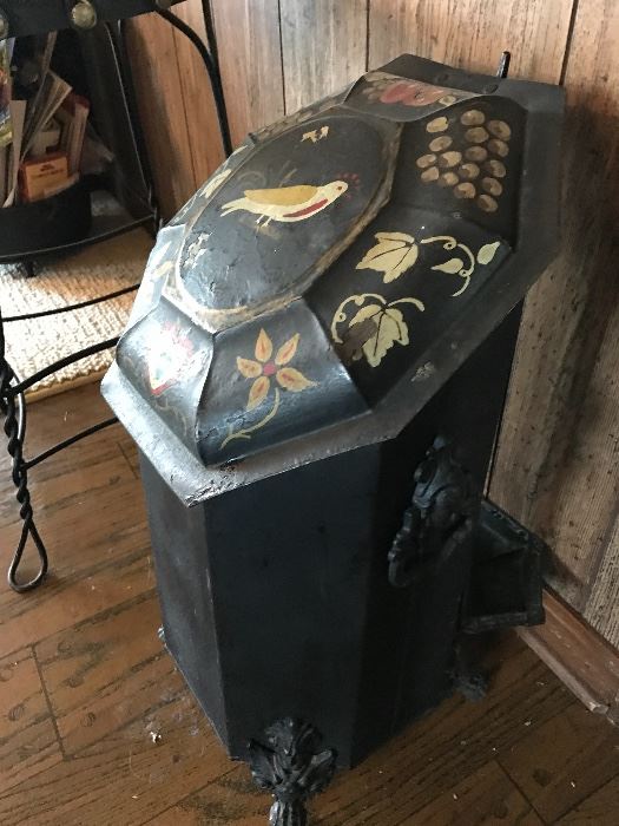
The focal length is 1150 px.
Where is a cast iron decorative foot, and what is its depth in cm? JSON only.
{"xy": [469, 673], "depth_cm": 108.5}
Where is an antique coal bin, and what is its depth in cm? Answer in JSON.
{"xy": [340, 410], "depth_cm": 76.8}
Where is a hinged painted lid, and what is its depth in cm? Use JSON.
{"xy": [337, 271], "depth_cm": 78.7}
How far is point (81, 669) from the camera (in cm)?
113.4
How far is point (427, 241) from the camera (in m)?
0.781
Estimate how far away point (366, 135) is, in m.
0.841
